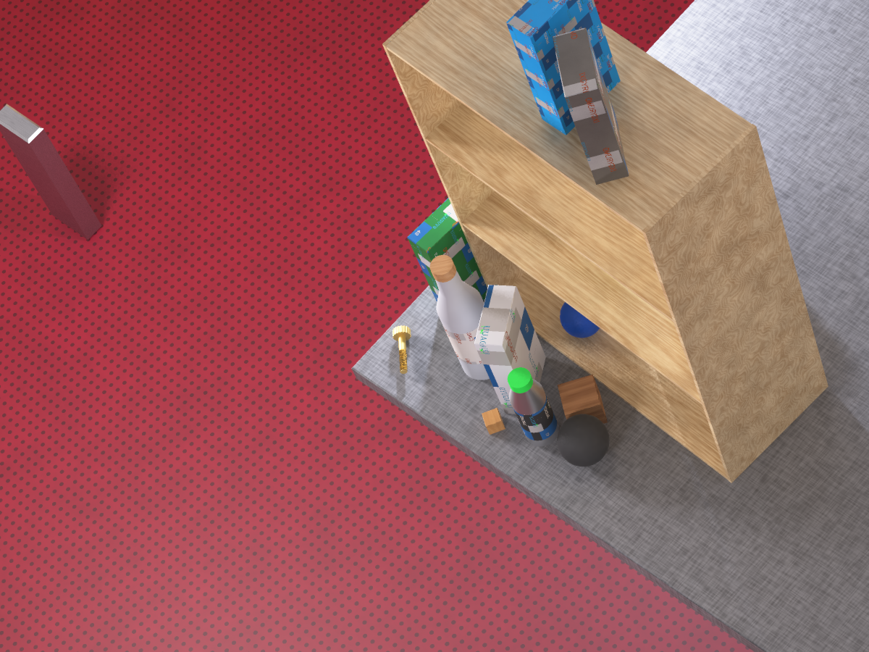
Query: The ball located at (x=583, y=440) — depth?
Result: 3.89 m.
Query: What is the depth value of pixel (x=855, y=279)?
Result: 3.99 m.
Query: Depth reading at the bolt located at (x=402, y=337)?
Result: 4.10 m.
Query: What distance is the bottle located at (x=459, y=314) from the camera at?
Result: 3.93 m.
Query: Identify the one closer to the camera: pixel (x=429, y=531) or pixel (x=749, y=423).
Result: Pixel (x=749, y=423).
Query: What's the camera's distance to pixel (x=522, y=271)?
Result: 4.11 m.
